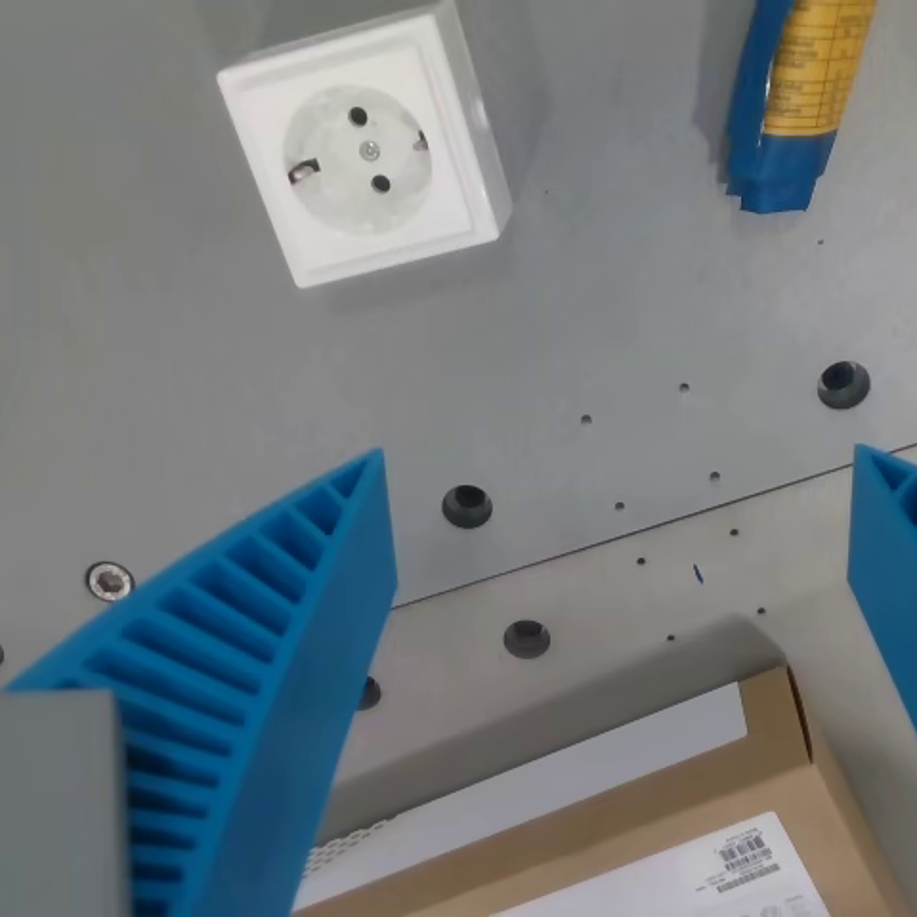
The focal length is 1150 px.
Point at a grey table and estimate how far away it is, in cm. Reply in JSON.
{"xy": [631, 344], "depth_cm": 39.5}
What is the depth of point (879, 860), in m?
0.463
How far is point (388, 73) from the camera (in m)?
0.308
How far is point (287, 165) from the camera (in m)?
0.322
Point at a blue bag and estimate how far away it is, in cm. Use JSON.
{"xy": [795, 96], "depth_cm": 32.7}
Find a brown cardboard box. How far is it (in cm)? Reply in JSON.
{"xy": [631, 833], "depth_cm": 40.7}
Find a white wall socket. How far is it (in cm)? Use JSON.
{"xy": [369, 146], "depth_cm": 33.2}
